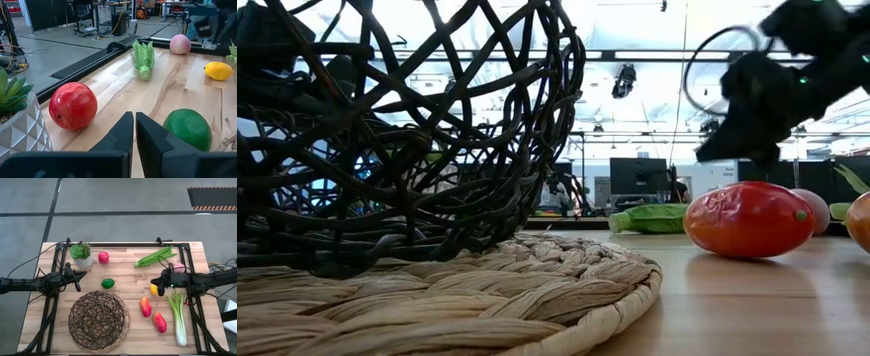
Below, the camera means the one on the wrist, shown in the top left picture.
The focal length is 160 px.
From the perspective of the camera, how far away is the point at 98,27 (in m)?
4.954

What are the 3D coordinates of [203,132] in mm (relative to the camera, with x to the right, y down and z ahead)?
(109, 56, 203)

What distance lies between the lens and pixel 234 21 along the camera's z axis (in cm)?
39.9

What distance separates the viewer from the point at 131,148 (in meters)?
0.066

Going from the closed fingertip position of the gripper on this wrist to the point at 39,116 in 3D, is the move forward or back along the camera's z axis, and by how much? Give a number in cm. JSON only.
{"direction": "forward", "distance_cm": 8.4}

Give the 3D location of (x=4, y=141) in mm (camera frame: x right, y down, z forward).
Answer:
(-103, 47, 143)

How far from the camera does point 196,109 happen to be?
33.9 centimetres

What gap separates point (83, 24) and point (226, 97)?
18.162 ft

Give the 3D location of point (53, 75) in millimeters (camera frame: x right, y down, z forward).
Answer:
(-1010, -202, 2491)

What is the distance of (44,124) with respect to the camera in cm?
21.2

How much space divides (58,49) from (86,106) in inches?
150.45

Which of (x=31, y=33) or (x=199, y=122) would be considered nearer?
(x=199, y=122)

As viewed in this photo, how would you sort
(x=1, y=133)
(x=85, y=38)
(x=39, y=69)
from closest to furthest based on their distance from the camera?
(x=1, y=133), (x=39, y=69), (x=85, y=38)

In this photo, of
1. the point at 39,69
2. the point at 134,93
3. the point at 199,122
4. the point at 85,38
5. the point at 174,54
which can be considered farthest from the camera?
the point at 85,38

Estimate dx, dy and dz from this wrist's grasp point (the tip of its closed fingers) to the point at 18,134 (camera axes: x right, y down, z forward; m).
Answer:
(-0.109, 0.024, 0.046)

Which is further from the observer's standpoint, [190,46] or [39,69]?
[39,69]

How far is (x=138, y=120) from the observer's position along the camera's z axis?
91 mm

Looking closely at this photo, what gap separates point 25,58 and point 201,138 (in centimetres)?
372.1

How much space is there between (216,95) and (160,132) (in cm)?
38.3

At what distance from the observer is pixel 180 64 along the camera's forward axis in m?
0.559

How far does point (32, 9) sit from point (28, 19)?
346 mm

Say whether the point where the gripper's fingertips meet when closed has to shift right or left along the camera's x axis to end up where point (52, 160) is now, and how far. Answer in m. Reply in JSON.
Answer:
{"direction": "left", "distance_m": 0.026}

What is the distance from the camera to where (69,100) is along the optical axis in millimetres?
253

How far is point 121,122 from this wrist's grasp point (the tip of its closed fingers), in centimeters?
2.6

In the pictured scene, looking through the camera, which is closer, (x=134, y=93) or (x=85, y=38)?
(x=134, y=93)

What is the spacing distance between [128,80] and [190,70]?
0.216 metres

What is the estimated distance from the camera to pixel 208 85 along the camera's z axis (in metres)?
0.431
